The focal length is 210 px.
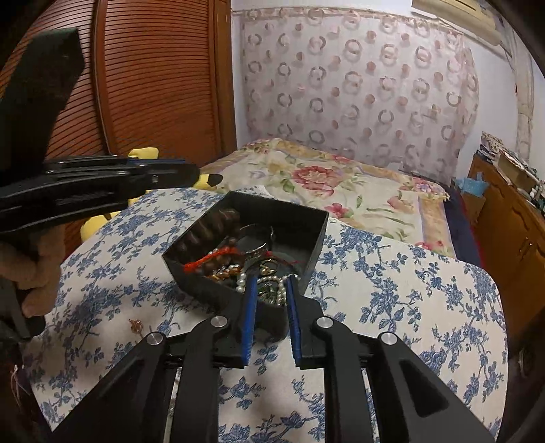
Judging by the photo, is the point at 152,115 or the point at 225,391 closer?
the point at 225,391

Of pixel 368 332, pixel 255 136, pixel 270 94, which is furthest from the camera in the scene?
pixel 255 136

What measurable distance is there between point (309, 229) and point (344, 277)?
0.07 m

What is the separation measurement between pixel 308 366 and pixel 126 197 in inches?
4.49

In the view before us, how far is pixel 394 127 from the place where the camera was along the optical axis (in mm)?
1477

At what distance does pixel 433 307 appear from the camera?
0.583 ft

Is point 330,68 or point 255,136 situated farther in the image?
point 255,136

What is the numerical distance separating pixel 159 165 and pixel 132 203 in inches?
13.01

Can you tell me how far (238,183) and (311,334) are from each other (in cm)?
90.1

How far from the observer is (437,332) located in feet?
0.50

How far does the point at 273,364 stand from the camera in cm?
15.5

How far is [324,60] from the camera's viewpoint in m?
1.38

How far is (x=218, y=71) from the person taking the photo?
971 mm

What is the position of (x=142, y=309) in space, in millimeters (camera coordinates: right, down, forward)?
(-145, 90, 192)

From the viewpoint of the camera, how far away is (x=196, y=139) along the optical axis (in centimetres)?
106.9

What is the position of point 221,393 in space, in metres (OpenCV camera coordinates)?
(-0.042, 0.136, 0.133)

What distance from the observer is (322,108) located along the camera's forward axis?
1677 mm

